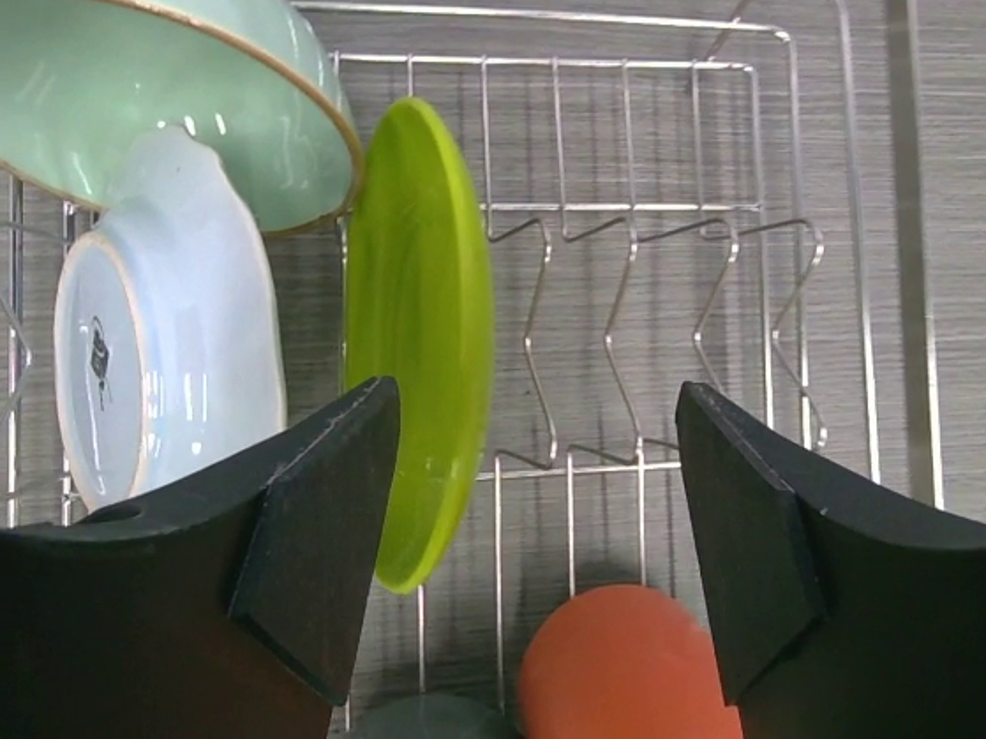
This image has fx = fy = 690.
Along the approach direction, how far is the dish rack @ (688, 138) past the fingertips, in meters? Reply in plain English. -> The approach depth from the fingertips to the dish rack @ (688, 138) is about 0.187m.
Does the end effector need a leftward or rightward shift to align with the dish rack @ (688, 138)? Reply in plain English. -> With respect to the fingers, the dish rack @ (688, 138) is located on the right.
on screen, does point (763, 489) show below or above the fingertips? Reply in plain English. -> In the image, point (763, 489) is below the fingertips.
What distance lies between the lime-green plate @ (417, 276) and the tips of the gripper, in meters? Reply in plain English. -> Measured at the fingertips, my distance to the lime-green plate @ (417, 276) is 0.066m.
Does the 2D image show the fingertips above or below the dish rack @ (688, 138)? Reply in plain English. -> In the 2D image, the fingertips are below the dish rack @ (688, 138).
